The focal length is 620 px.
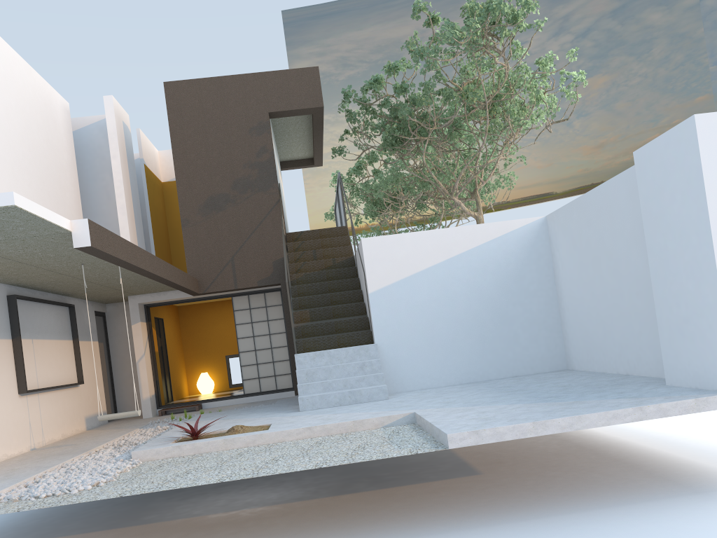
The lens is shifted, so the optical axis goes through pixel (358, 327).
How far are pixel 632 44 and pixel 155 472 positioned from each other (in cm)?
2072

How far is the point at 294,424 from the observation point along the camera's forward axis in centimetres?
662

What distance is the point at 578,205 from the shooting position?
7.89 m

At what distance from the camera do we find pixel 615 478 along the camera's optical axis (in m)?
5.64

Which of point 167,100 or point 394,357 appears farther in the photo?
point 167,100

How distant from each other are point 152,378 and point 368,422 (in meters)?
6.29

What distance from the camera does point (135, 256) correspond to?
23.2 feet

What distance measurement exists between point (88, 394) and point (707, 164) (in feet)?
30.7

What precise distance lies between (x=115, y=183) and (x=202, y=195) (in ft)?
5.33

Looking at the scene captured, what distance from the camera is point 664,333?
5.78 metres

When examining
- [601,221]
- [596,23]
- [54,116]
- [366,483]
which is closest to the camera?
[366,483]

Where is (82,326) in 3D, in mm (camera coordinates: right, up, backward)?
(-4653, 11, -10440)

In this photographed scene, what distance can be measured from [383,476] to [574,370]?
3364 mm

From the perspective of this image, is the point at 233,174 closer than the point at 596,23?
Yes

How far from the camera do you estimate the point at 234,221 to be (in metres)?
10.8

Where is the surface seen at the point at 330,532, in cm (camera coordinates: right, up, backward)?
(-24, -171, -516)

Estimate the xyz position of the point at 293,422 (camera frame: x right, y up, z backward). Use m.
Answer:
(-0.71, -1.05, -6.82)

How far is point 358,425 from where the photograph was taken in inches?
249

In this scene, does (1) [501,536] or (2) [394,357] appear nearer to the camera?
(1) [501,536]

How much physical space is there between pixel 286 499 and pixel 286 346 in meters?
5.29

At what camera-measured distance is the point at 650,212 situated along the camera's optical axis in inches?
227

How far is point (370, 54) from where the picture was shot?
75.8ft

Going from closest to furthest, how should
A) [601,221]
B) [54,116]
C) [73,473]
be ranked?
[73,473], [601,221], [54,116]
